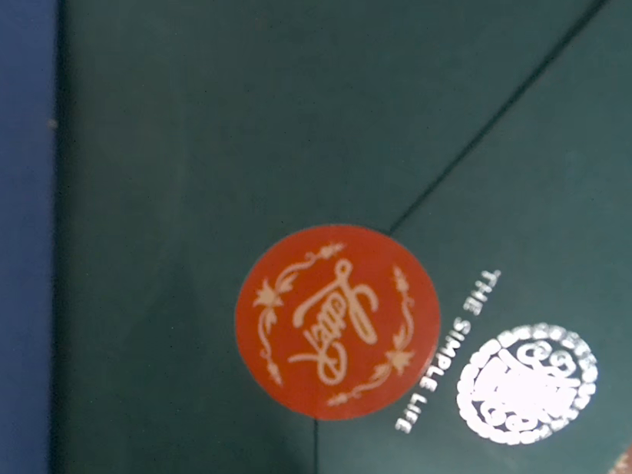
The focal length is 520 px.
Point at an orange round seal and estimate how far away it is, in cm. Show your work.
Position in the image: (335, 307)
Edge pixels: (261, 385), (413, 256)
Apparent size = √((413 - 261)² + (385 - 256)²) = 199 px
Physical size ≈ 3.0 cm
Distance from the camera = focal length · physical size / apparent size = 520 · 3.0 / 199 = 7.8 cm
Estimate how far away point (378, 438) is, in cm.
8.6
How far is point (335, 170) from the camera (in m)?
0.07
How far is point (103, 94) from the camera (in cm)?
6.5
